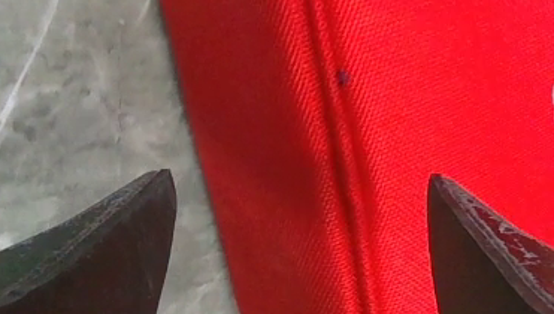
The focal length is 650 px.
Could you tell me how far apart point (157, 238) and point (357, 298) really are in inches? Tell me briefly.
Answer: A straight line from point (157, 238) to point (357, 298) would be 3.5 in long.
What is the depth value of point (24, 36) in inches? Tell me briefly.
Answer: The estimated depth of point (24, 36) from the camera is 8.8 in.
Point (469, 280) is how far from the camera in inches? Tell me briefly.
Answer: The depth of point (469, 280) is 4.2 in.
